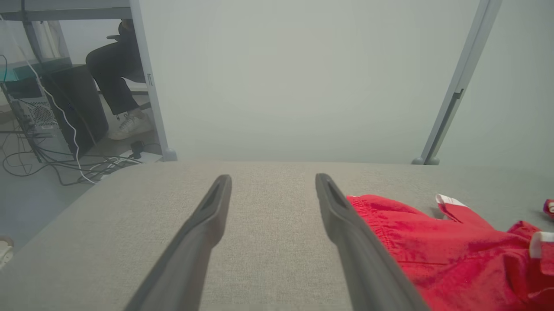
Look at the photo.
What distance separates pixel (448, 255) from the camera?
around 207 mm
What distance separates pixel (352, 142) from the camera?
around 787 mm
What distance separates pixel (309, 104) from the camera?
around 714 mm
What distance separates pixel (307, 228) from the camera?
around 298 mm
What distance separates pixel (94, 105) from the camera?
around 1372 mm
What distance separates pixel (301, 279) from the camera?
around 235 mm
